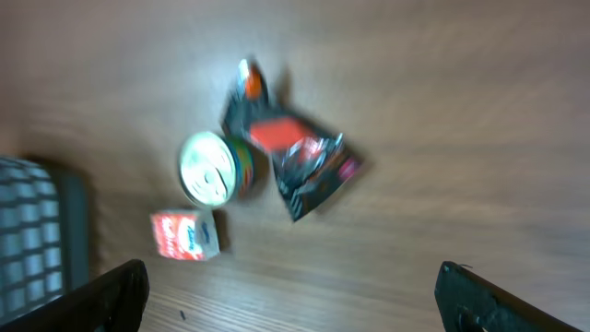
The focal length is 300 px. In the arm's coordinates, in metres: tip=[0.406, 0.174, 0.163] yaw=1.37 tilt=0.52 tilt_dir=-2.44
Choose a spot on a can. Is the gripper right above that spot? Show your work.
Can: at (216, 165)
Spot straight below the gripper: (376, 185)
Offset right in the image ≈ -0.144 m
Offset up in the image ≈ 0.011 m
Image right, in the arm's axes = (cos(yaw), sin(yaw)) = (cos(1.37), sin(1.37)) = (0.199, 0.980)
Image up, in the arm's axes = (-sin(yaw), cos(yaw)) = (-0.980, 0.199)
Move = offset right · image right + offset up · image up = -0.144 · (0.199, 0.980) + 0.011 · (-0.980, 0.199) = (-0.039, -0.139) m
Goal = tip + move = (0.406, 0.174) + (-0.039, -0.139) = (0.367, 0.035) m
Length of the move = √((-0.039)² + (-0.139)²) = 0.144 m
Lined up (within 0.02 m)? 0.144 ≥ 0.02, so no
